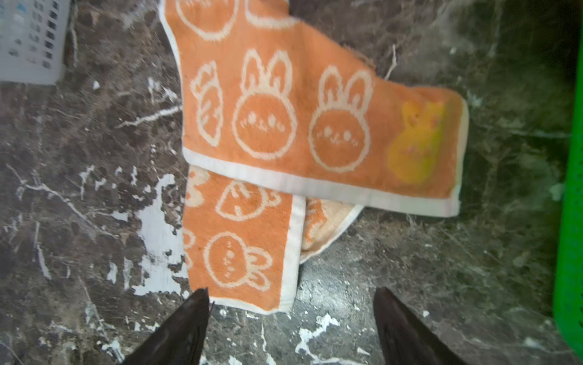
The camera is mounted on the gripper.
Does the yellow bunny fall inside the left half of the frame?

no

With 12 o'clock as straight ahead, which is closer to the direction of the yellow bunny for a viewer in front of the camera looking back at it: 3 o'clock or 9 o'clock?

9 o'clock

